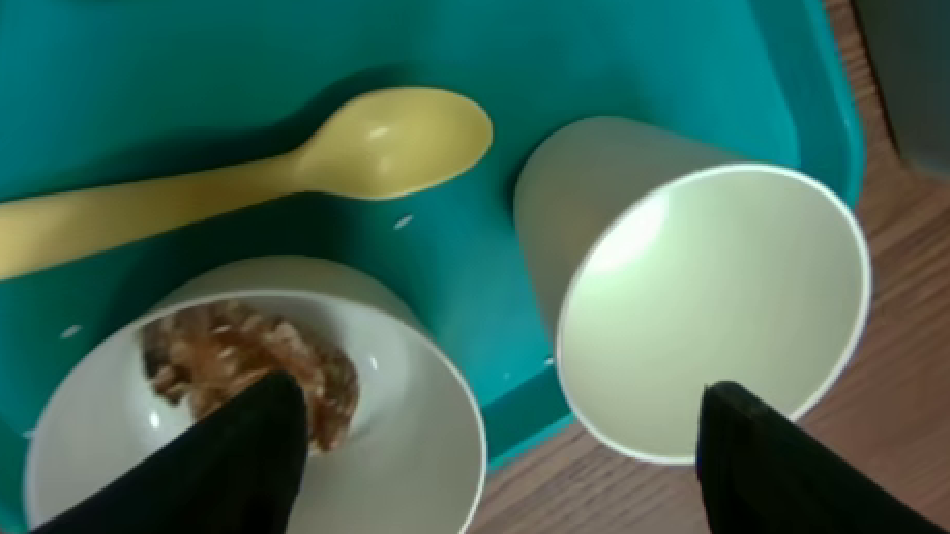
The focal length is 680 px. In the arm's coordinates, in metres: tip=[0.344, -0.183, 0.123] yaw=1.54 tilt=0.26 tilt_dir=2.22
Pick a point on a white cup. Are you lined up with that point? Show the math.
White cup: at (698, 259)
Going straight down, the gripper lands at: (426, 175)
Error right in the picture ≈ 0.076 m
Error up in the picture ≈ -0.022 m
Picture right, in the arm's axes = (cos(yaw), sin(yaw)) = (cos(1.54), sin(1.54)) = (0.031, 1.000)
Picture up, in the arm's axes = (-sin(yaw), cos(yaw)) = (-1.000, 0.031)
Move = error right × picture right + error up × picture up = 0.076 × (0.031, 1.000) + (-0.022) × (-1.000, 0.031) = (0.024, 0.075) m
Goal = tip + move = (0.344, -0.183) + (0.024, 0.075) = (0.368, -0.108) m
Distance to move = √(0.024² + 0.075²) = 0.079 m
Lined up (within 0.02 m)? 0.079 ≥ 0.02, so no
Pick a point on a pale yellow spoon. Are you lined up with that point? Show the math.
Pale yellow spoon: at (408, 135)
Going straight down, the gripper lands at: (426, 175)
Error right in the picture ≈ -0.005 m
Error up in the picture ≈ 0.012 m
Picture right, in the arm's axes = (cos(yaw), sin(yaw)) = (cos(1.54), sin(1.54)) = (0.031, 1.000)
Picture up, in the arm's axes = (-sin(yaw), cos(yaw)) = (-1.000, 0.031)
Move = error right × picture right + error up × picture up = -0.005 × (0.031, 1.000) + 0.012 × (-1.000, 0.031) = (-0.012, -0.005) m
Goal = tip + move = (0.344, -0.183) + (-0.012, -0.005) = (0.332, -0.188) m
Distance to move = √((-0.012)² + (-0.005)²) = 0.013 m
Lined up (within 0.02 m)? 0.013 < 0.02, so yes
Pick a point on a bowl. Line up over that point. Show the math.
Bowl: at (394, 487)
Going straight down, the gripper lands at: (426, 175)
Error right in the picture ≈ -0.015 m
Error up in the picture ≈ -0.105 m
Picture right, in the arm's axes = (cos(yaw), sin(yaw)) = (cos(1.54), sin(1.54)) = (0.031, 1.000)
Picture up, in the arm's axes = (-sin(yaw), cos(yaw)) = (-1.000, 0.031)
Move = error right × picture right + error up × picture up = -0.015 × (0.031, 1.000) + (-0.105) × (-1.000, 0.031) = (0.105, -0.018) m
Goal = tip + move = (0.344, -0.183) + (0.105, -0.018) = (0.449, -0.201) m
Distance to move = √(0.105² + (-0.018)²) = 0.107 m
Lined up before the move (within 0.02 m)? 0.107 ≥ 0.02, so no
